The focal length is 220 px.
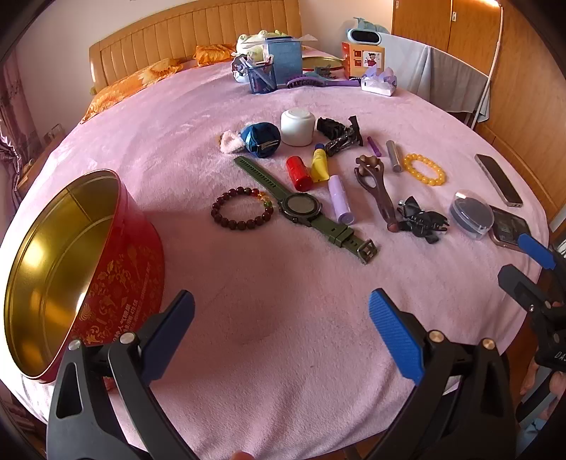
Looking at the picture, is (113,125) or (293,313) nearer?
(293,313)

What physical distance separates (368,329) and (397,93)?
723 millimetres

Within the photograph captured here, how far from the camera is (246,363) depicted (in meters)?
0.142

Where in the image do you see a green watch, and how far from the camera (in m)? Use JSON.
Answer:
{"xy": [304, 206], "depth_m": 0.246}

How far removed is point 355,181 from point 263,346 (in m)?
0.242

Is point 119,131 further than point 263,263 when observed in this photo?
Yes

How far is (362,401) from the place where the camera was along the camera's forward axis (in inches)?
4.56

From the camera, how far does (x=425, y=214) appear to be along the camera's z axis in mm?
202

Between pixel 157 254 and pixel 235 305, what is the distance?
0.099m

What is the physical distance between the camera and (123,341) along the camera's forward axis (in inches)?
2.39

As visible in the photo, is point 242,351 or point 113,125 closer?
point 242,351

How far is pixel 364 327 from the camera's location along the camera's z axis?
15.4 cm

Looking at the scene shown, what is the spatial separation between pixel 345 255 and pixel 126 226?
0.663ft

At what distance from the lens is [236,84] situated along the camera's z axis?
0.632 m

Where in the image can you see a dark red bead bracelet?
[242,209]

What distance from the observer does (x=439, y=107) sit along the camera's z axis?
0.839 meters

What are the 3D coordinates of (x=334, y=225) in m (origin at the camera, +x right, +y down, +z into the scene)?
(0.058, -0.006, 0.228)

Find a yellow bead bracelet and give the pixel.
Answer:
(425, 168)

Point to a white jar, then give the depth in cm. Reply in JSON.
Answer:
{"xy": [297, 127], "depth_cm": 33.0}

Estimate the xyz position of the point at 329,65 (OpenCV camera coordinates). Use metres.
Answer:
(0.194, -0.666, 0.668)

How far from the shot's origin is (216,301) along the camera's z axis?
0.583 feet
